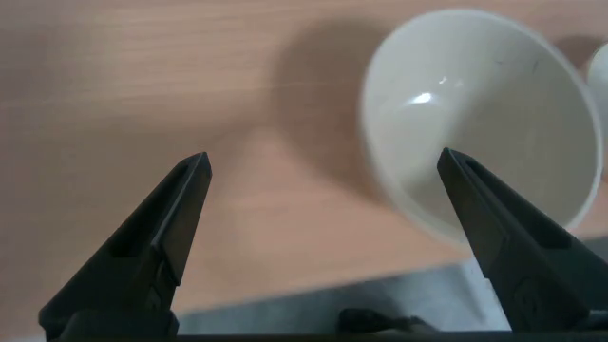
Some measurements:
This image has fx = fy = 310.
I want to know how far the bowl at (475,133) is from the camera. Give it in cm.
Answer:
25.0 cm
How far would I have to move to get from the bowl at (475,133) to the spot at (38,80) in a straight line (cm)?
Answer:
33.9 cm
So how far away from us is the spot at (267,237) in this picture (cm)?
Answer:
23.0 cm
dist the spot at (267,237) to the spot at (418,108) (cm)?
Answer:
15.8 cm
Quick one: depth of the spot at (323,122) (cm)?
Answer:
25.6 cm
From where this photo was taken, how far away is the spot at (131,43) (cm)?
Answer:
24.3 cm
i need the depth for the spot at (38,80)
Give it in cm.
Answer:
22.8 cm
